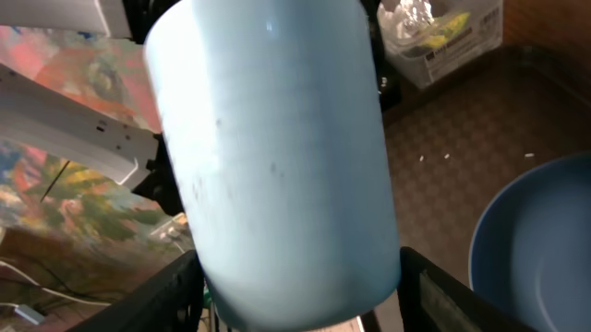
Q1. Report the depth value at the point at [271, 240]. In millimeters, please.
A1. Maybe 71 millimeters.

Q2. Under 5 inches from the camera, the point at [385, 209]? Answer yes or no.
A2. yes

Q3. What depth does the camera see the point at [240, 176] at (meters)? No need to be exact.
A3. That's 0.07 meters.

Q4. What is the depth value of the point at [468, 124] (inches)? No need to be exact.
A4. Roughly 13 inches from the viewpoint.

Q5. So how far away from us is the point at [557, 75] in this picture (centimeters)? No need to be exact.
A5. 31 centimeters or so.

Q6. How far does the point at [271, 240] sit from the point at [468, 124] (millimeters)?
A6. Approximately 345 millimeters.

